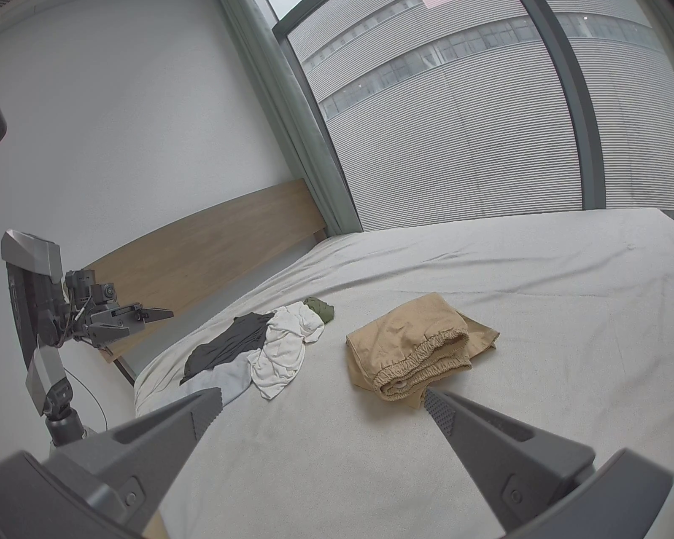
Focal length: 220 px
[INFO] the point at (222, 424) or the point at (487, 267) in front: the point at (222, 424)
[INFO] the point at (372, 191) depth estimate: 135.4cm
[INFO] the point at (258, 154) behind the point at (230, 210) (depth): 22.5cm
[INFO] farther target (the point at (231, 183), the point at (289, 173)): the point at (289, 173)
[INFO] straight-line distance the point at (487, 267) to the point at (258, 154): 141.3cm
[INFO] d(the point at (289, 173), the point at (222, 424)): 152.7cm
